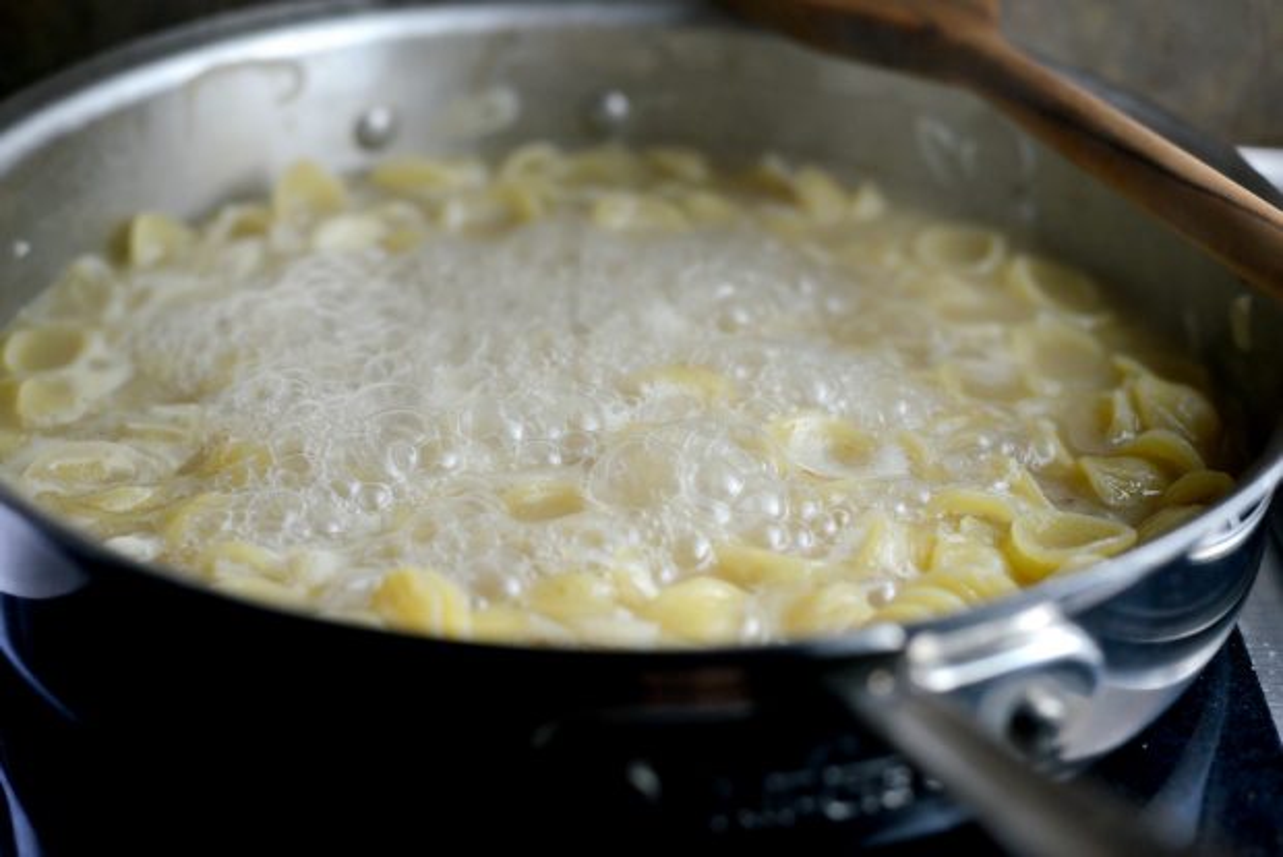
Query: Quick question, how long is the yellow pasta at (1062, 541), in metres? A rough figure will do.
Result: about 0.02 metres
